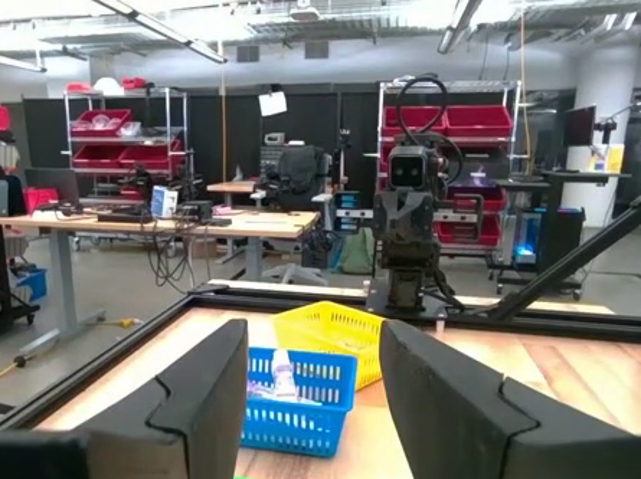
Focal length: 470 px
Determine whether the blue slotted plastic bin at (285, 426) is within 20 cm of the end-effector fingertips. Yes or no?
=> no
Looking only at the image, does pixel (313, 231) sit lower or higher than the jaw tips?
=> higher
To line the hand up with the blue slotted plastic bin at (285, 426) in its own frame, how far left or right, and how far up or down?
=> 0.1 cm left, 21.8 cm down
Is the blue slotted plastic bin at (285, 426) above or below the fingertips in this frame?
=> below
